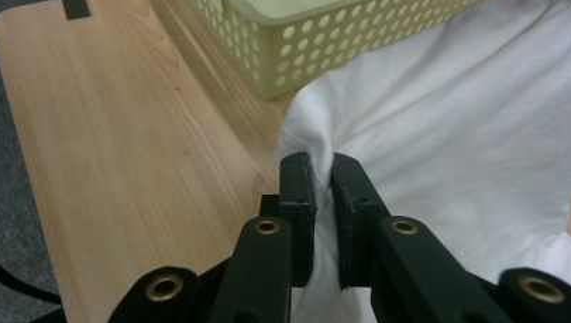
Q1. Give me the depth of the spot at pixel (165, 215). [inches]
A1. That's 8.1 in.

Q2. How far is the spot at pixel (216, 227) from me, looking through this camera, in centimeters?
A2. It's roughly 20.5 cm from the lens.

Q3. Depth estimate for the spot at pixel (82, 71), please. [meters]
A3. It's 0.262 m away.

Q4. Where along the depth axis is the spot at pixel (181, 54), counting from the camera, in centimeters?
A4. About 28.2 cm from the camera.

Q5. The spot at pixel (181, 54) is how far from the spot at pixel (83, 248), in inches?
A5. I get 7.1 in.

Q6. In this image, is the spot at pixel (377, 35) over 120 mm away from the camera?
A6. Yep

